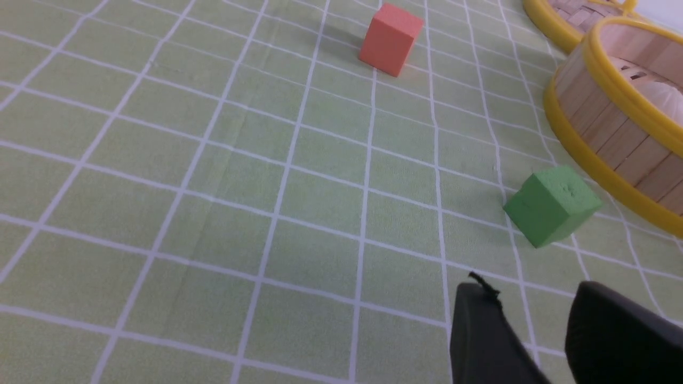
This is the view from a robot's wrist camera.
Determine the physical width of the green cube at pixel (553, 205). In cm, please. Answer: 4.9
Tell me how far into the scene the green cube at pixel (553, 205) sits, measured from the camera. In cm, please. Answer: 28.4
